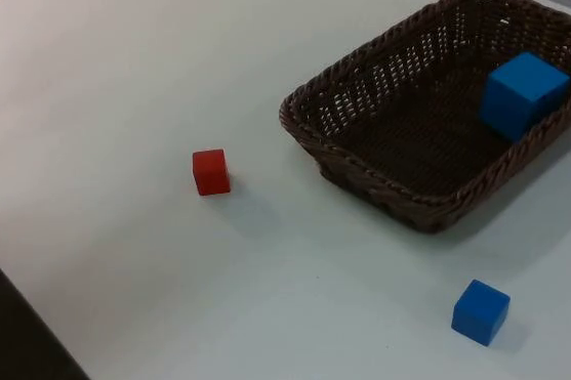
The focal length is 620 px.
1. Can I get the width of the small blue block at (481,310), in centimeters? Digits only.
4
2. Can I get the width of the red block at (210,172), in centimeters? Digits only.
3
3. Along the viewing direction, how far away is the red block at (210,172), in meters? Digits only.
0.57
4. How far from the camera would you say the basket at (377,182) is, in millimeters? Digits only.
492
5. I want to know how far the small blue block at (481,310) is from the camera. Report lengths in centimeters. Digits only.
44
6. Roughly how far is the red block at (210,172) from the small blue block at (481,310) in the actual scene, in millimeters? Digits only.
272
